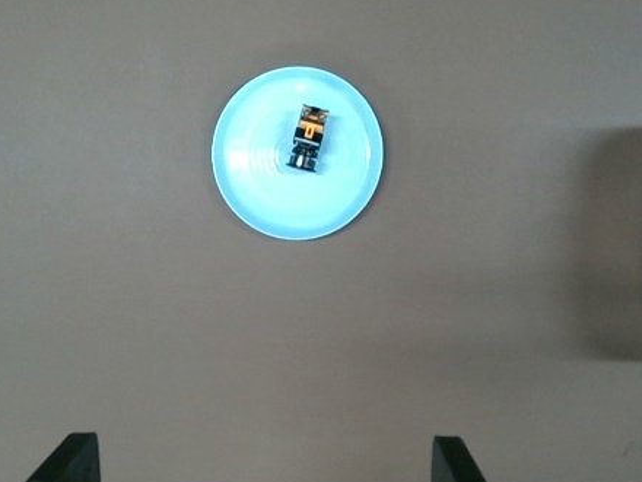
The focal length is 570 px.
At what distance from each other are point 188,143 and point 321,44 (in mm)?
183

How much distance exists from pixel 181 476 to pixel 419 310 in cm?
34.0

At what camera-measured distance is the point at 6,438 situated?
25.76 inches

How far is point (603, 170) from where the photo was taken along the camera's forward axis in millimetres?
626

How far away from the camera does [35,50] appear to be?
62.6 centimetres

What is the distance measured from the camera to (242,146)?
24.39 inches

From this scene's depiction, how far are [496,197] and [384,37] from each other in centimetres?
21.4

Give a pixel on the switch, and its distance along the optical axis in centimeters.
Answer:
(311, 140), 59.5 centimeters

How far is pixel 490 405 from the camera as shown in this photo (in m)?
0.644

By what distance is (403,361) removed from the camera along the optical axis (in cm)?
64.2

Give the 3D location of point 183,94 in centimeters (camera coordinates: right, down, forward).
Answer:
(-15.4, -16.3, 62.7)

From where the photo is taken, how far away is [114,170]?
0.633 m

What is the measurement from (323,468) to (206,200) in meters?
0.336

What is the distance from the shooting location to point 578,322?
63.7 cm

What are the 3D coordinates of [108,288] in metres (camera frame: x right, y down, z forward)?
(-0.245, 0.055, 0.642)
